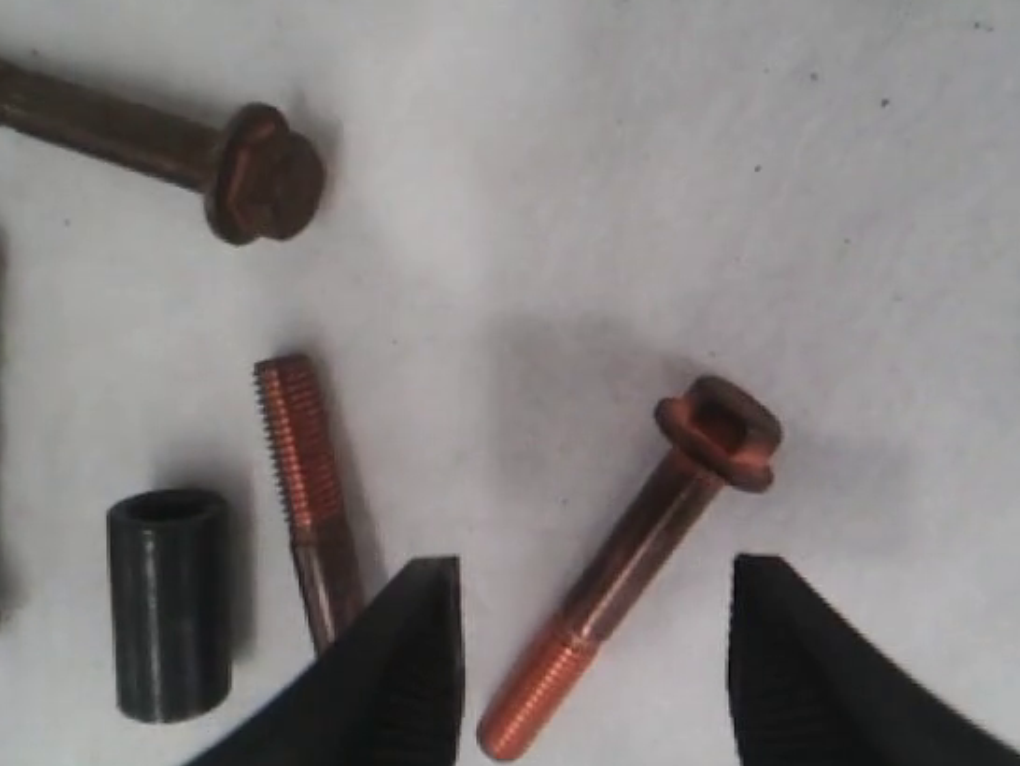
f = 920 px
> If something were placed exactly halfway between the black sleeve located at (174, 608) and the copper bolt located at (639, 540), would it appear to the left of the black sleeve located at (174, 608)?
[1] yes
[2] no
2
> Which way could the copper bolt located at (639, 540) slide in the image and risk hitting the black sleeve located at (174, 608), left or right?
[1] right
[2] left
2
